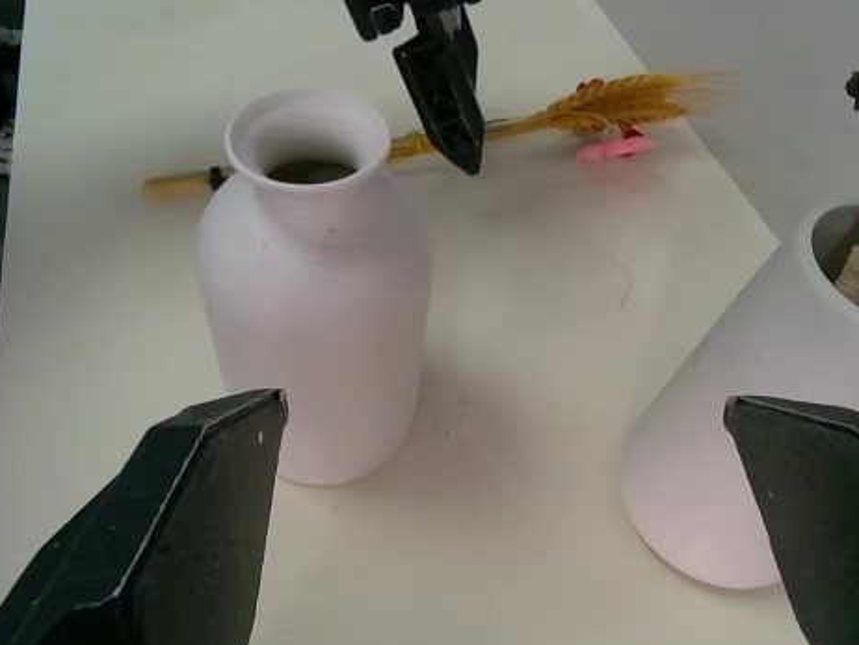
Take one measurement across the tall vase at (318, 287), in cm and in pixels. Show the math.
Physical size ≈ 7.0 cm
Endpoints: (201, 287), (430, 287)
Apparent size = 430 - 201 = 229 px
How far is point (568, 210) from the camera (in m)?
0.411
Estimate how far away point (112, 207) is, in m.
0.369
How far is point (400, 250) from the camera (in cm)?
21.9
